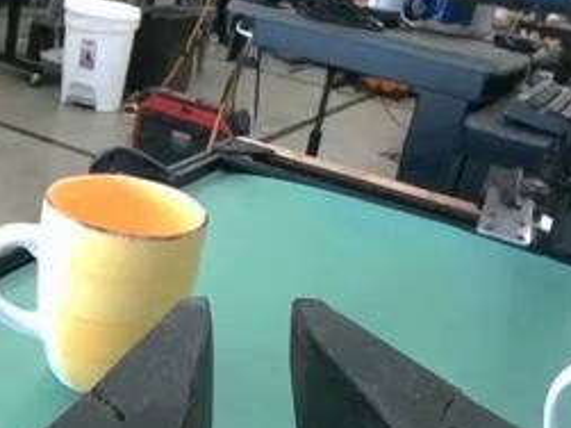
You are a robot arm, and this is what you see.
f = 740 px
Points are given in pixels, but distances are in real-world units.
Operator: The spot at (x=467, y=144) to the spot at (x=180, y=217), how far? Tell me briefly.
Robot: Around 81.0cm.
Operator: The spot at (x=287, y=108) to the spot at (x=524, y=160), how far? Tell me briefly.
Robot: Around 311.0cm.
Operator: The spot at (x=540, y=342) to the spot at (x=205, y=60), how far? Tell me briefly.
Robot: Around 467.2cm.
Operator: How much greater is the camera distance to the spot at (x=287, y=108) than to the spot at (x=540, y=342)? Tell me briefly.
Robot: It's 360.5cm deeper.
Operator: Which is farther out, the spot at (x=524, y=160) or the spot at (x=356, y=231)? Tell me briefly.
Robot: The spot at (x=524, y=160), I'd say.
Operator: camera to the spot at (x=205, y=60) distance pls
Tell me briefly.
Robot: It's roughly 504.8cm from the lens.
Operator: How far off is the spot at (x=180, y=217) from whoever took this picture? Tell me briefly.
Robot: It's roughly 41.1cm from the lens.
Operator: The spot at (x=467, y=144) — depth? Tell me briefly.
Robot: 114.5cm, roughly.
